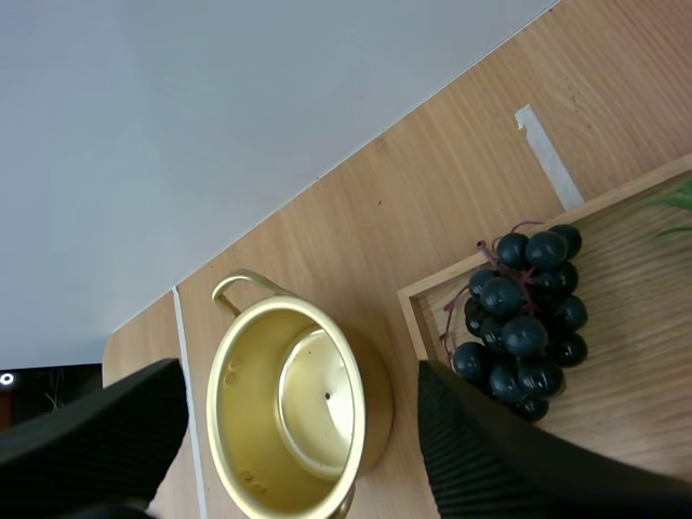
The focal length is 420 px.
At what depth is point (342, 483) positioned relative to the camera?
26.2 centimetres

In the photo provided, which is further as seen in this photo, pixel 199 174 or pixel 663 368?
pixel 199 174

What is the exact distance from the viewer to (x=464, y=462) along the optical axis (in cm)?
8.0

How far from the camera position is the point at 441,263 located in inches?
12.77

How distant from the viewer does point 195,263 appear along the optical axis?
512 mm

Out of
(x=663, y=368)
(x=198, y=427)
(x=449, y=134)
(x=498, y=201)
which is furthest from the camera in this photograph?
(x=198, y=427)

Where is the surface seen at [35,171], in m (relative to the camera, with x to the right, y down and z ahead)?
(-0.233, -0.069, 0.308)

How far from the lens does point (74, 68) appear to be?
246 millimetres

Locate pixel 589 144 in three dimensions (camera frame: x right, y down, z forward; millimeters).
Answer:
(157, -78, 271)

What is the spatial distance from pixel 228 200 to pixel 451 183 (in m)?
0.216

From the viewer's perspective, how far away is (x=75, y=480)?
2.80 inches

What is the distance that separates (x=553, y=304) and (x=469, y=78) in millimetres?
200

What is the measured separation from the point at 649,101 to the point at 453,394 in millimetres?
264

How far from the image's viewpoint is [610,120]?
0.871ft

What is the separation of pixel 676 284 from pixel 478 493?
21.9cm

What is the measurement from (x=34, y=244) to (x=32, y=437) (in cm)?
40.3

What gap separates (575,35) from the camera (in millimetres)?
287

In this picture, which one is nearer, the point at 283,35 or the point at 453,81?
the point at 283,35

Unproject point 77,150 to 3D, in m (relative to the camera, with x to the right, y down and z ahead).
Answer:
(-0.198, -0.083, 0.303)

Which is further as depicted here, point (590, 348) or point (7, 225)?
point (7, 225)

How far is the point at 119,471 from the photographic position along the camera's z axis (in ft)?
0.273

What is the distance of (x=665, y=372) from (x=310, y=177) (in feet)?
1.044

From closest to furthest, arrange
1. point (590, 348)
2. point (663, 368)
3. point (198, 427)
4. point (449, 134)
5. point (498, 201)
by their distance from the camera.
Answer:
point (663, 368) < point (590, 348) < point (498, 201) < point (449, 134) < point (198, 427)
